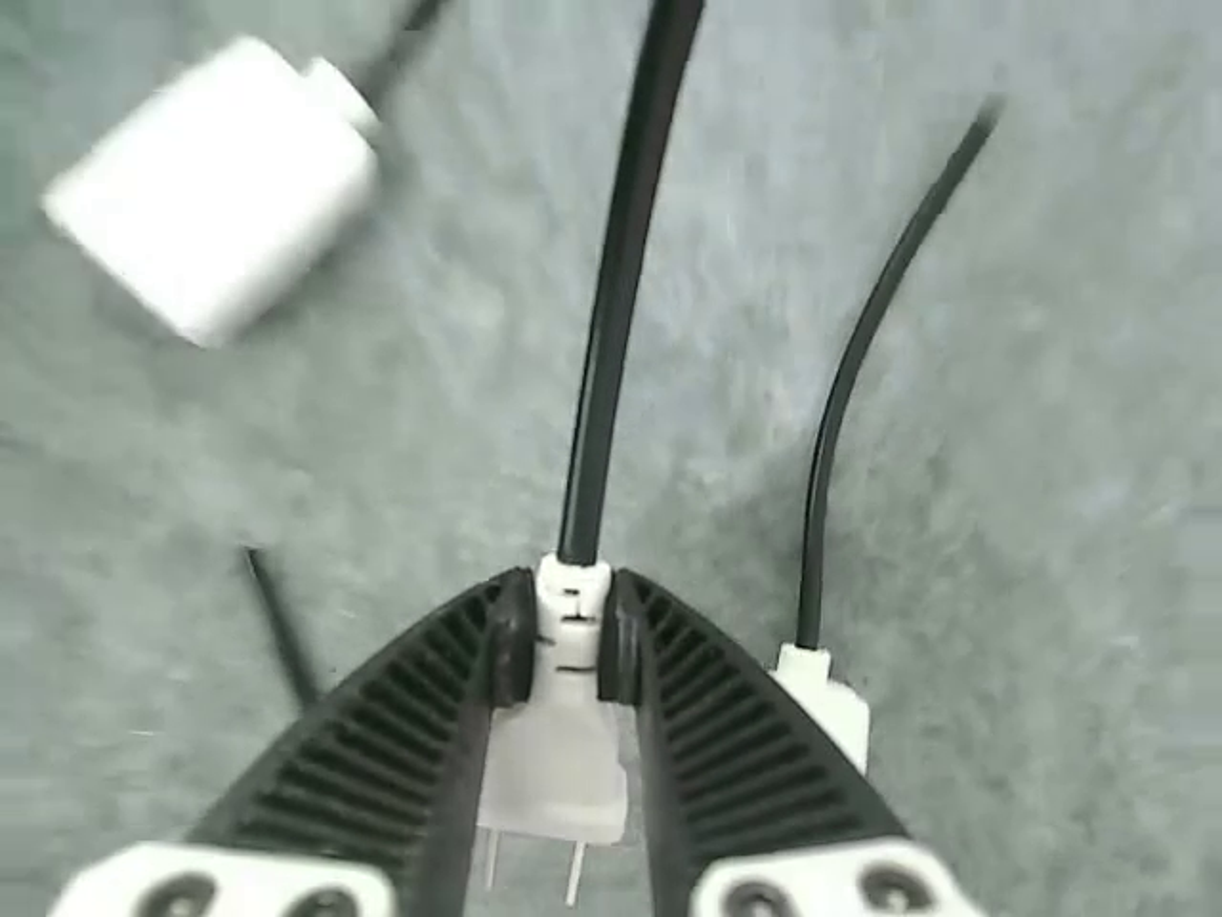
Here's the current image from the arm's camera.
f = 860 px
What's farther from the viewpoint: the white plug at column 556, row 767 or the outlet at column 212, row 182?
outlet
